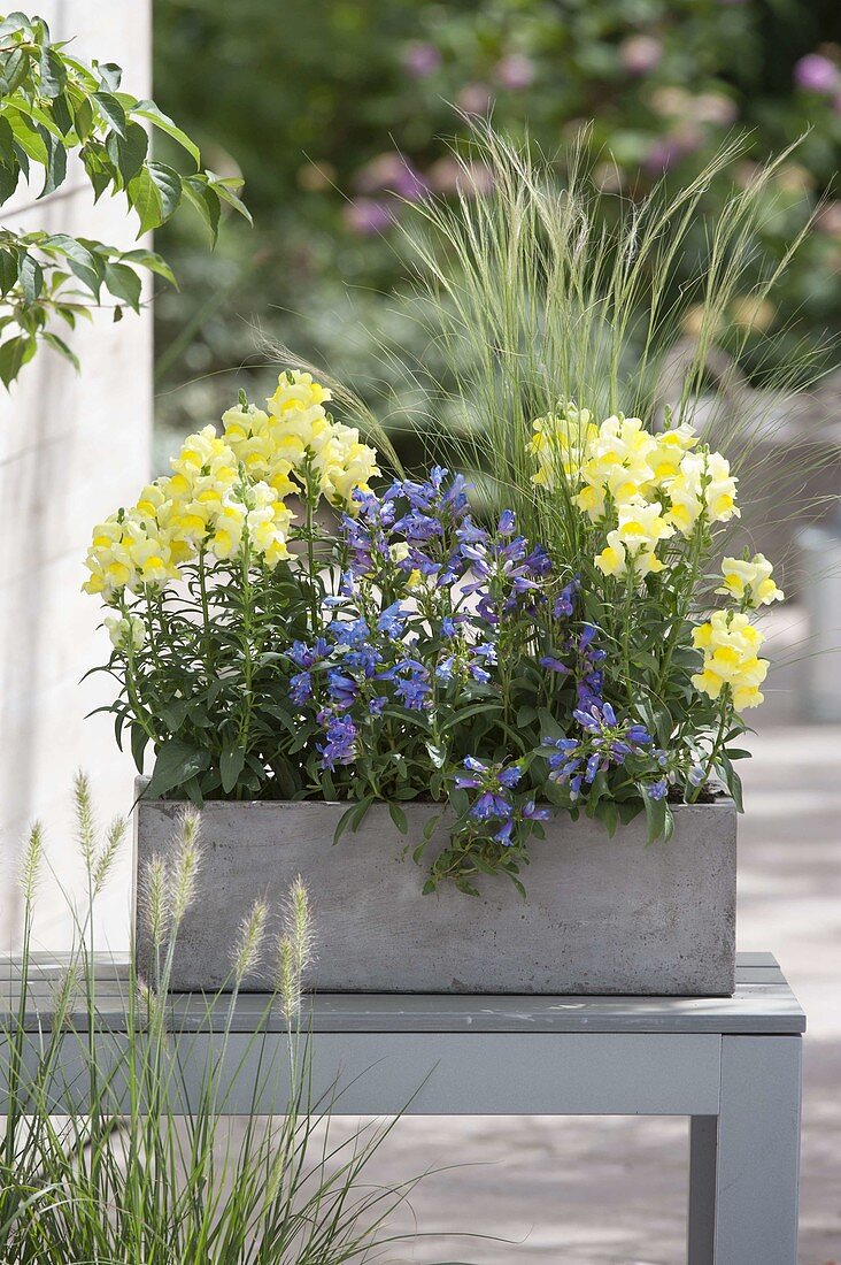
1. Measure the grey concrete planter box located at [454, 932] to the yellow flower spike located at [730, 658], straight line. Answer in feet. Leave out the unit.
1.0
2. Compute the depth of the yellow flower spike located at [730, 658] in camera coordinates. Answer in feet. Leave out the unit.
6.5
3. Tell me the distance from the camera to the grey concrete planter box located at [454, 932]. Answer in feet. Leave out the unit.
6.7
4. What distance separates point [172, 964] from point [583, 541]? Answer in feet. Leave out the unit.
1.6
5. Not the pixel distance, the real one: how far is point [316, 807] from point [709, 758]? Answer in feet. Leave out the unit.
1.1
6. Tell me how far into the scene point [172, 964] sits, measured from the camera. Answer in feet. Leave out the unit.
6.8
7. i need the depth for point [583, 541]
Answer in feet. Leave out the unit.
6.8
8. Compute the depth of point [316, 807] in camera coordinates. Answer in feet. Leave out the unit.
6.7
